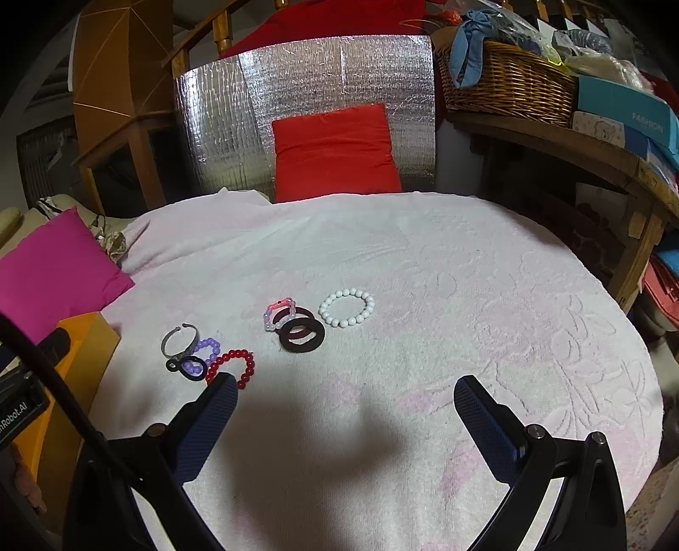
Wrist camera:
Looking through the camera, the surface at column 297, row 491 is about 16.4 cm away.
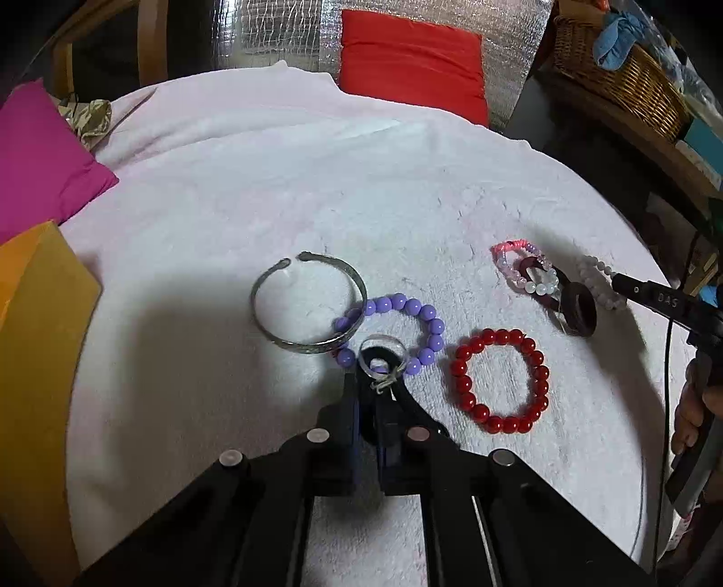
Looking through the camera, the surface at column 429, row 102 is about 49.8 cm away.
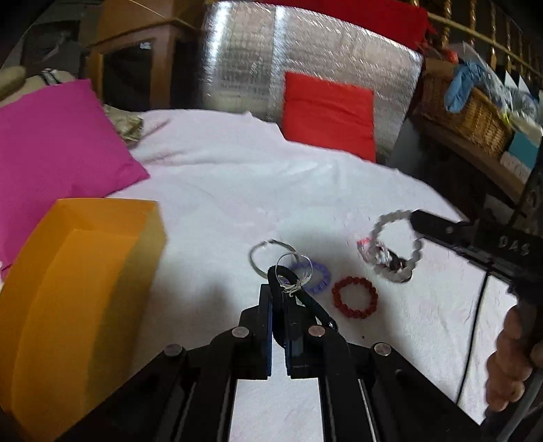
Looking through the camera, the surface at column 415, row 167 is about 100.7 cm away.
